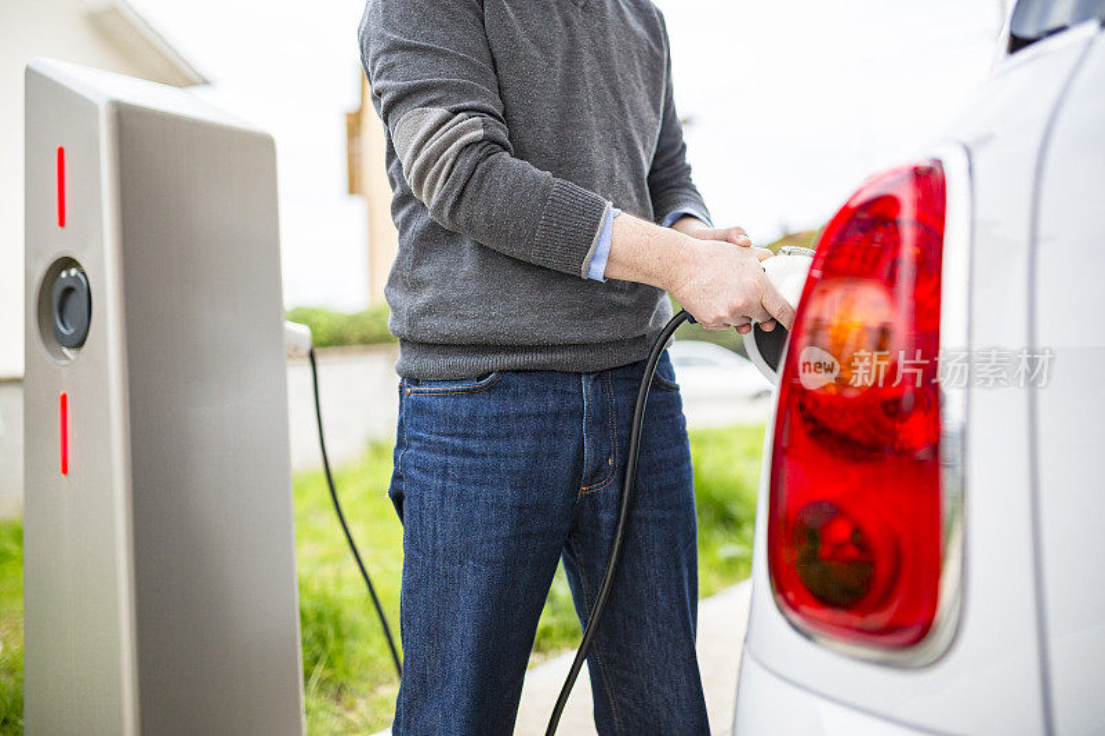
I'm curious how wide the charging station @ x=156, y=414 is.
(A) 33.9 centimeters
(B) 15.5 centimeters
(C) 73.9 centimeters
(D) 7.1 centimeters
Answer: A
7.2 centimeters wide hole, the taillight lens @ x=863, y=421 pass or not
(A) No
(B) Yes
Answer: A
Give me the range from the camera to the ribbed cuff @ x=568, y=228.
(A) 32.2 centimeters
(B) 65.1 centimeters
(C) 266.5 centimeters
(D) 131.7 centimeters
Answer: D
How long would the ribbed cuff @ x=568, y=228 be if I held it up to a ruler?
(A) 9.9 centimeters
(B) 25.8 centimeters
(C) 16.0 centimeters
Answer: A
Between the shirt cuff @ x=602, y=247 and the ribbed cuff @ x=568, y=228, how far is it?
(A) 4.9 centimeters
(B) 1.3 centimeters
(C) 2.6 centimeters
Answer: A
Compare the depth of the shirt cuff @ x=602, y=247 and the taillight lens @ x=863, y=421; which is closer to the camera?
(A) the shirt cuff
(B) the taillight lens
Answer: B
